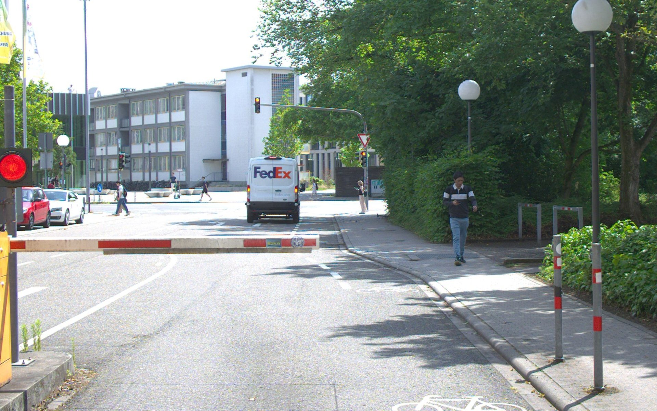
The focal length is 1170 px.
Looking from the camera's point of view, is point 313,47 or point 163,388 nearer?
point 163,388

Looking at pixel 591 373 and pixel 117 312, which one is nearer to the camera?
pixel 591 373

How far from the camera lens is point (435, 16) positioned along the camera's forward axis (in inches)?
1314

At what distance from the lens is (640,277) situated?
13.0 m

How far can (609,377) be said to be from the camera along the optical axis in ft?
29.3

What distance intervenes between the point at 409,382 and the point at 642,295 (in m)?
4.45

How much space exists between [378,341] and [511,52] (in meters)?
15.0

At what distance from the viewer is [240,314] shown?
45.3 ft

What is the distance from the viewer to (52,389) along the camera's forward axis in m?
8.13

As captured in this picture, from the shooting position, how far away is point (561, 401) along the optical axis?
8131 mm

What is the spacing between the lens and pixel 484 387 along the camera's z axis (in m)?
8.94

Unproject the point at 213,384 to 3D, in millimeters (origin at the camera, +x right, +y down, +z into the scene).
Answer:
(-859, 1381, 8919)

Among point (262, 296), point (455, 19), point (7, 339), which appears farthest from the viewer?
point (455, 19)

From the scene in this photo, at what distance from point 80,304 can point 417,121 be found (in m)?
21.5

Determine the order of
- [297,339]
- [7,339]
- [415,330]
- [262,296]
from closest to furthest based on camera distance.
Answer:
1. [7,339]
2. [297,339]
3. [415,330]
4. [262,296]

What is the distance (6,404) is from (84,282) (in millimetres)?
10780

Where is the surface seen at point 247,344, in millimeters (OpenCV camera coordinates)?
(-754, 1361, 11270)

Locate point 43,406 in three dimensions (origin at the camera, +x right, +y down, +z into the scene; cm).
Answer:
(-190, 137, 788)

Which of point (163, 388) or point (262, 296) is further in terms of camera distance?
point (262, 296)

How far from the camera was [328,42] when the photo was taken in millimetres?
45875

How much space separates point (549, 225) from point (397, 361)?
15.3 meters

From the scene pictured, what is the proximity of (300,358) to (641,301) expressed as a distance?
4231 millimetres

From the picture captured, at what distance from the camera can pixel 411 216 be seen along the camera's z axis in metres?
41.1
